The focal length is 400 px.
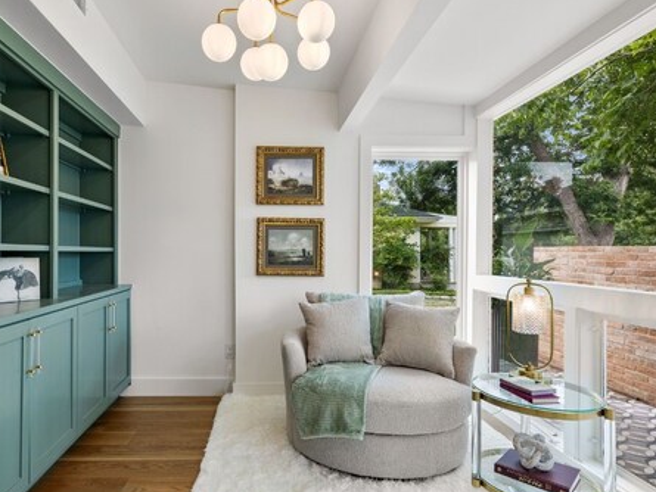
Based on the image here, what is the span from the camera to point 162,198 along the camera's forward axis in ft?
10.7

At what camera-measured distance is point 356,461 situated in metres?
2.08

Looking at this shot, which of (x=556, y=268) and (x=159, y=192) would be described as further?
(x=159, y=192)

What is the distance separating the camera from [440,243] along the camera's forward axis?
3.52m

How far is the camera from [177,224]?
3286mm

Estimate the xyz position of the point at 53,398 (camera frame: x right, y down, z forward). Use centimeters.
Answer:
(-141, 79, 188)

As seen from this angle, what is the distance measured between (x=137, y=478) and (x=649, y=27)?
3.42 meters

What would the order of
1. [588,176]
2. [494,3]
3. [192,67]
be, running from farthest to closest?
1. [192,67]
2. [588,176]
3. [494,3]

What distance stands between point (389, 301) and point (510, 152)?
151 cm

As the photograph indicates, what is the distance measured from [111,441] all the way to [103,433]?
14 cm

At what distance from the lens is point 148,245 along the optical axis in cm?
324

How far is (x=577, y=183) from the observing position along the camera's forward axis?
2.63 metres

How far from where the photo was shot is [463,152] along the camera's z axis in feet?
11.5

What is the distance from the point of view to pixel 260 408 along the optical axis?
293 cm

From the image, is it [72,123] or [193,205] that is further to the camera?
[193,205]

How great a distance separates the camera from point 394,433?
6.83 feet

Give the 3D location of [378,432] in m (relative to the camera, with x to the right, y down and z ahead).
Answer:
(0.25, 0.97, 2.08)

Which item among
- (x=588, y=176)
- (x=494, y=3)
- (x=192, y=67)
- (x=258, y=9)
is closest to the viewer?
(x=258, y=9)

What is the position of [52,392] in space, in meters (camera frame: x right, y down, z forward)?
(-1.41, 0.75, 1.87)

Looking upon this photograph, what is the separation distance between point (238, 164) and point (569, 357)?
261cm

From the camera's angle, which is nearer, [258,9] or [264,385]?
[258,9]

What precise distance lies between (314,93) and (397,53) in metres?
1.31

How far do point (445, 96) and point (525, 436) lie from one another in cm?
243
